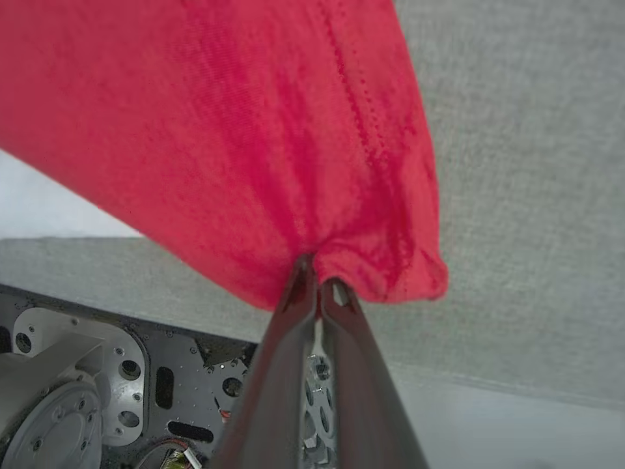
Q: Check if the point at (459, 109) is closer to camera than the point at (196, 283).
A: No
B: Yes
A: B
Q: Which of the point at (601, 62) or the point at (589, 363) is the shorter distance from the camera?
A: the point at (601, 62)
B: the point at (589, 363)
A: A
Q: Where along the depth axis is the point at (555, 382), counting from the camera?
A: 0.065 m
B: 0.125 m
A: B
